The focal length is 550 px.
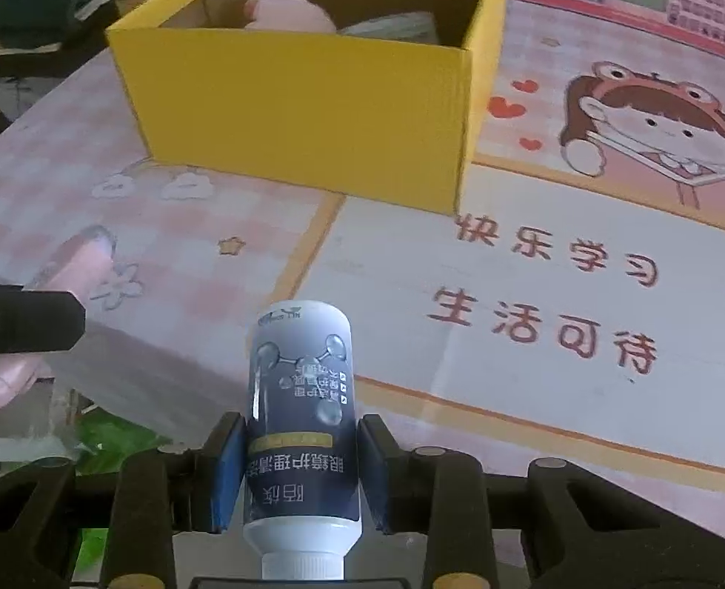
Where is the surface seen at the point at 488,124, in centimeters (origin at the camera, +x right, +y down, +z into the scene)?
(10.2, -13.3, 41.7)

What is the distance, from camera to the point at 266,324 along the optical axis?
15.4cm

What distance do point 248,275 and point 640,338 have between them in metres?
0.23

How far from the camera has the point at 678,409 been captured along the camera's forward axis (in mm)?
263

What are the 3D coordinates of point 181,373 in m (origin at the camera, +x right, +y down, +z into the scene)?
(-0.102, 0.045, 0.300)

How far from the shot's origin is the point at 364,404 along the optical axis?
27.3 centimetres

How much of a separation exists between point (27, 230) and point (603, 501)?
0.42m

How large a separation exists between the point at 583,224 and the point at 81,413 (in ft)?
3.31

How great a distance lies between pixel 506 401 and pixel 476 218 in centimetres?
13.0

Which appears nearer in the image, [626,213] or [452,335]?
[452,335]

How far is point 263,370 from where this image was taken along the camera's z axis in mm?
144

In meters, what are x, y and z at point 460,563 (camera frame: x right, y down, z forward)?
(0.013, 0.033, 0.063)

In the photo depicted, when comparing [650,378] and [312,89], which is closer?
[650,378]

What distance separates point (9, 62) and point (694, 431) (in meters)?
0.82

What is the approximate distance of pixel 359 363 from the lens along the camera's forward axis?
0.29 m

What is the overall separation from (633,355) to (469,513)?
0.25m

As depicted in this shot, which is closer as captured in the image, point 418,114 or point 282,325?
point 282,325

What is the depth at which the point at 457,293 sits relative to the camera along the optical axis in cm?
31.5

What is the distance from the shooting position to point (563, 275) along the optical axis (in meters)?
0.32

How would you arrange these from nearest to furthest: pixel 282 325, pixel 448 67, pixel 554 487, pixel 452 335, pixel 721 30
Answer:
1. pixel 554 487
2. pixel 282 325
3. pixel 448 67
4. pixel 452 335
5. pixel 721 30

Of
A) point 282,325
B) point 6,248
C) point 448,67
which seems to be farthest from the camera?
point 6,248

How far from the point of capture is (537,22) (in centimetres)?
54.7

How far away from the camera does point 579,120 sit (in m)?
0.42
